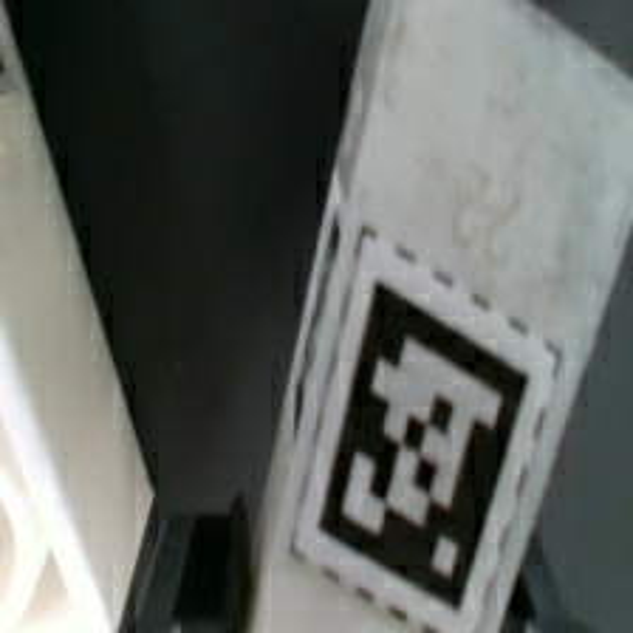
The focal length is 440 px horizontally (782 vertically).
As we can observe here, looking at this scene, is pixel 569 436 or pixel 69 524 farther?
pixel 569 436

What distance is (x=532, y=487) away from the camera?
0.208 feet

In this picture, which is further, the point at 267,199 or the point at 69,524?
the point at 267,199

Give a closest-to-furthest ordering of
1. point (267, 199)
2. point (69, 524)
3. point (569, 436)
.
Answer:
point (69, 524) → point (267, 199) → point (569, 436)

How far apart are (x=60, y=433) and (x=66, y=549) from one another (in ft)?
0.046

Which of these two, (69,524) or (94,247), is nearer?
(69,524)

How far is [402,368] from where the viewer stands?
6.1 centimetres

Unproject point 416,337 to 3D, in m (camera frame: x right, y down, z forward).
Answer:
(0.013, 0.002, 0.060)

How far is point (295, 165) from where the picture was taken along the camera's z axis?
0.376 ft

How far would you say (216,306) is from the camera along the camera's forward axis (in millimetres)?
122

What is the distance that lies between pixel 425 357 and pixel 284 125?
0.210 ft

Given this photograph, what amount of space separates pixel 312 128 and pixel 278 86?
0.010m

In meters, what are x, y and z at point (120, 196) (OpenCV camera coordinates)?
(-0.051, -0.017, 0.114)

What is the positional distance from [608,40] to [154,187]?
11.6 centimetres

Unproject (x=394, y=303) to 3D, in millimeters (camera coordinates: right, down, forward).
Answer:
(10, -1, 60)

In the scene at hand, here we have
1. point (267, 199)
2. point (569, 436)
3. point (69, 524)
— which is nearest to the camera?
point (69, 524)

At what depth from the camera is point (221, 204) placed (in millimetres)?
116

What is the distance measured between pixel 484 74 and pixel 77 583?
0.098 metres

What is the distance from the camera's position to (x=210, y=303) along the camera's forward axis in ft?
0.399

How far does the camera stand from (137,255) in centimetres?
11.8

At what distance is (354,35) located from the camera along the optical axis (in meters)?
0.108

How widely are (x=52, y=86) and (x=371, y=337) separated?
92 mm

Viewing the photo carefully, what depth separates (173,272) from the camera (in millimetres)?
119
